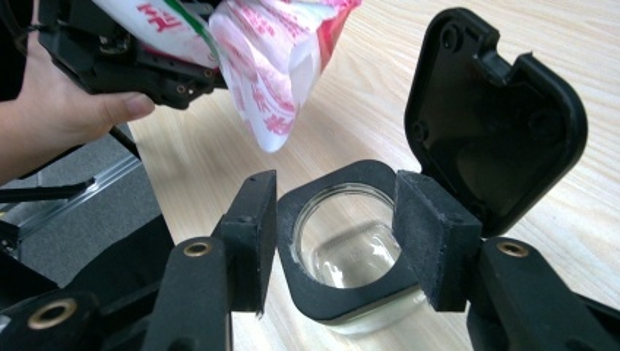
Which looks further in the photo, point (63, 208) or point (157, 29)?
point (63, 208)

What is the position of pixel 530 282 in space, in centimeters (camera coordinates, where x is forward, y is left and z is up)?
(5.8, -4.1, -2.0)

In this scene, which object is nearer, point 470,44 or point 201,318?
point 201,318

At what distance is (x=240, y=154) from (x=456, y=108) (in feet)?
0.78

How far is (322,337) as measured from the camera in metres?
0.21

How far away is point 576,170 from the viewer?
0.23m

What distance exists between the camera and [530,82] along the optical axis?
0.09 metres

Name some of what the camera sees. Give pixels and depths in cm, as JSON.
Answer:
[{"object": "jar", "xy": [351, 242], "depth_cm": 24.5}, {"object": "lid", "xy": [490, 116], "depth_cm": 11.0}, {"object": "bag", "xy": [271, 66], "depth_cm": 16.1}]

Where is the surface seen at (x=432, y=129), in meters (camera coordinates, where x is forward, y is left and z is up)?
(0.150, -0.058, 0.022)

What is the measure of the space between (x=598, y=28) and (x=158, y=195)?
0.45 metres

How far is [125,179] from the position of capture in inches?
53.26

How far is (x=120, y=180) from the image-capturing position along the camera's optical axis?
53.41 inches

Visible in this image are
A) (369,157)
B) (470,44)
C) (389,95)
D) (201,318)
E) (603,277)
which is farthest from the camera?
(389,95)

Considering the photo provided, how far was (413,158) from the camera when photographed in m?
0.27

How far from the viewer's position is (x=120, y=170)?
4.489 ft

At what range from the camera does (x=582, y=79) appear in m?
0.27

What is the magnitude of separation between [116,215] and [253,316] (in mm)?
1259

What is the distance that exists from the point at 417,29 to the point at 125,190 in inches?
52.31
